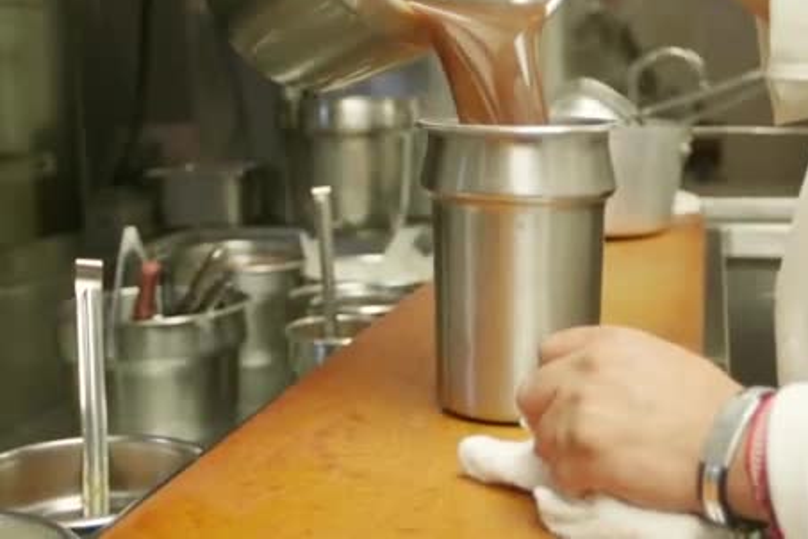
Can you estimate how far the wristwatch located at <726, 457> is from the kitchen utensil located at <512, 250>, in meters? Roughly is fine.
0.25
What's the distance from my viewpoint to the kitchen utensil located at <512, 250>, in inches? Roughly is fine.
44
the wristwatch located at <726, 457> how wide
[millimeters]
18
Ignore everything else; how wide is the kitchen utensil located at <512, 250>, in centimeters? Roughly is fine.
10
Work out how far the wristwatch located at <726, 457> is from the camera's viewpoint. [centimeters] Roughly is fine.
93
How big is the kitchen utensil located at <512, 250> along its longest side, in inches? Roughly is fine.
7
